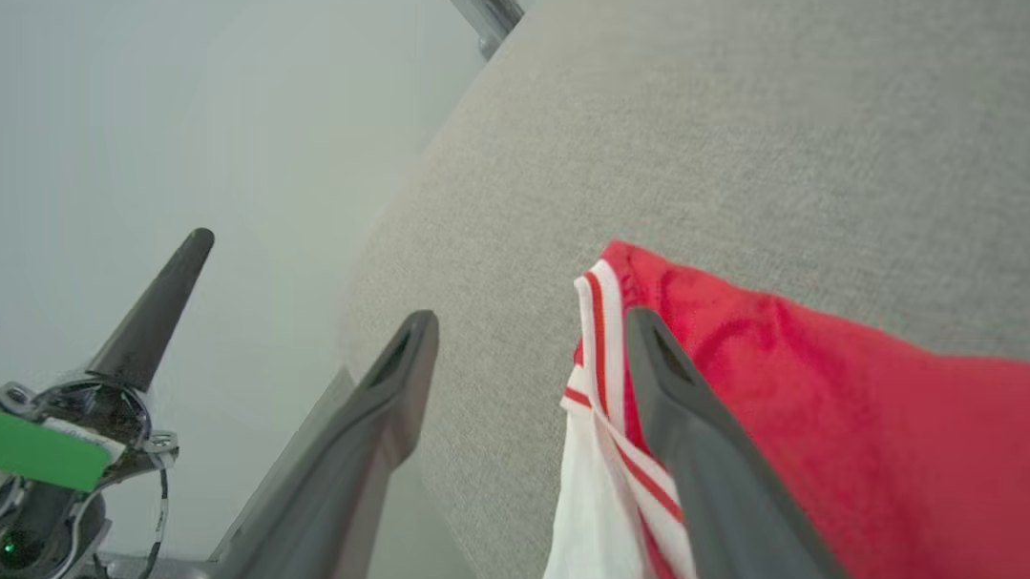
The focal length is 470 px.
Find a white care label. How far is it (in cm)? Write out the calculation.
Position in the image: (60, 425)
Edge pixels: (52, 418), (121, 456)
Size in pixels = √((121 − 52)² + (456 − 418)²) = 79 px
Actual size ≈ 3.1 cm
Distance = focal length × actual size ÷ size in pixels = 470 × 3.1 ÷ 79 = 18.4 cm
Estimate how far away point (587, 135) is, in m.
0.312
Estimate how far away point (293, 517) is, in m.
0.060
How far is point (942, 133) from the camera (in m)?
0.170
